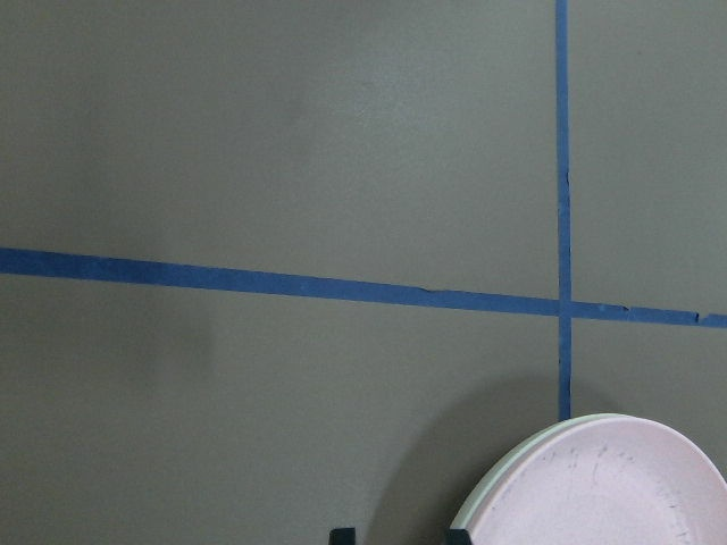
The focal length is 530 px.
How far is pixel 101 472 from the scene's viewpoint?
0.212 m

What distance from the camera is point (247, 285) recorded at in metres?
0.242

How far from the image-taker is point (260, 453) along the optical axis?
23.9 centimetres

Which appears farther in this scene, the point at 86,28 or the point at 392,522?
the point at 392,522

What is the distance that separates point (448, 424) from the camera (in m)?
0.281

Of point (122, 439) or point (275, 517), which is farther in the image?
point (275, 517)

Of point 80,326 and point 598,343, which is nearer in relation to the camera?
point 80,326

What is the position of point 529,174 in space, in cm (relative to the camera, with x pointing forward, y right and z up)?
(32.0, 10.0, 6.1)

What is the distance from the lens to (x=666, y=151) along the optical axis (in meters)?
0.374

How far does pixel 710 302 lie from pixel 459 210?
223 millimetres

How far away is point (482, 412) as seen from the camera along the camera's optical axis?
0.953 feet

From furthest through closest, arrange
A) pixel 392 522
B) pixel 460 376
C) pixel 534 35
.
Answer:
pixel 534 35
pixel 460 376
pixel 392 522

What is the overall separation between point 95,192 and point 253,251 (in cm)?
7.0

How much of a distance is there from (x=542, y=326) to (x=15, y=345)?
0.265 m

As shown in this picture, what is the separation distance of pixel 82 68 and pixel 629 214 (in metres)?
0.328

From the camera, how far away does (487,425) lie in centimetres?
29.1

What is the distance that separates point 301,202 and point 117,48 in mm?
103

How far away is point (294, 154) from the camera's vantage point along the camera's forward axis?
0.258m

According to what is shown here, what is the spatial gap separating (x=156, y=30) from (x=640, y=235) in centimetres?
31.5

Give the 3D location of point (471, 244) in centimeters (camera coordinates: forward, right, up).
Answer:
(29.7, 6.1, 1.7)

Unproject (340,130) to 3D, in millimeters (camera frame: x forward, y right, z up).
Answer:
(269, -12, 74)

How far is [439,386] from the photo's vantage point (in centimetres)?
28.1

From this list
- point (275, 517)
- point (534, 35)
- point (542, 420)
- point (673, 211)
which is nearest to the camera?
point (275, 517)
